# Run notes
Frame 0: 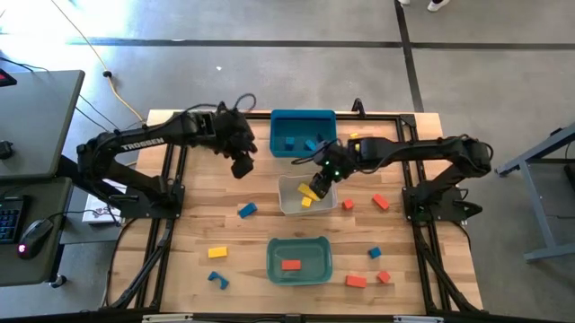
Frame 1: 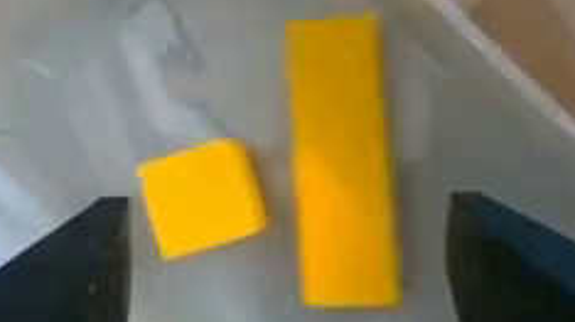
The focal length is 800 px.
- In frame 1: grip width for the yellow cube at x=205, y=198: 36 mm
